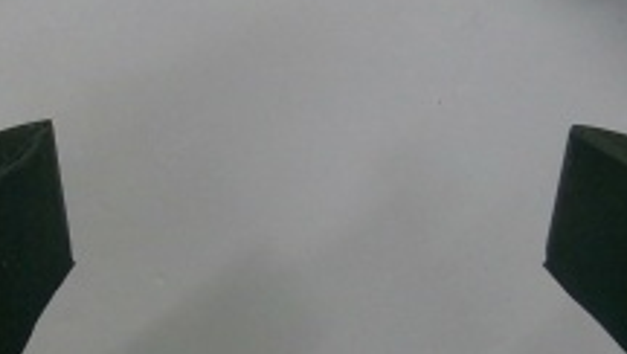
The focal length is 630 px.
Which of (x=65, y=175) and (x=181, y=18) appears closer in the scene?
(x=65, y=175)

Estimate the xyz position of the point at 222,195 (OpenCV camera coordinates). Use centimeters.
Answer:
(-2.3, 0.5, 15.4)

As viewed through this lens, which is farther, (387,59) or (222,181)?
(387,59)

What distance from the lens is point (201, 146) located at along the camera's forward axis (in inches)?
6.32

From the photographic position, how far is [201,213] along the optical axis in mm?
152

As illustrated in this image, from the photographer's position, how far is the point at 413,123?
17.2 cm

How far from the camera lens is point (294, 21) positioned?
185 mm

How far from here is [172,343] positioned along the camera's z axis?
136mm

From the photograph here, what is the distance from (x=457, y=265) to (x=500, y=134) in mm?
42

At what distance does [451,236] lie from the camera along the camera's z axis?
156 mm

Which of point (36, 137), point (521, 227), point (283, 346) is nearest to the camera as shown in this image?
point (36, 137)

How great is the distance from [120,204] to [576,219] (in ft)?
0.329

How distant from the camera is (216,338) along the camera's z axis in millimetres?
138

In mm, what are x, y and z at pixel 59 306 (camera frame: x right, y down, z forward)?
(-57, 29, 136)

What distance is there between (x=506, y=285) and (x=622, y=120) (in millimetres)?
64

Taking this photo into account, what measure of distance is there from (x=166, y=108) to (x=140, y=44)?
2.3cm

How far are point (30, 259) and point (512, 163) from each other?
0.405ft

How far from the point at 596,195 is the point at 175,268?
9.0cm

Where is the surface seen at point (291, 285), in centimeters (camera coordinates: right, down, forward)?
(-0.5, 2.5, 14.5)

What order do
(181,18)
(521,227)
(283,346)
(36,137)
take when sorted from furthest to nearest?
(181,18)
(521,227)
(283,346)
(36,137)

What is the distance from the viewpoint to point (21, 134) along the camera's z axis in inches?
3.66

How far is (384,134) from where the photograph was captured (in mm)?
169

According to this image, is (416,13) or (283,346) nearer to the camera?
(283,346)
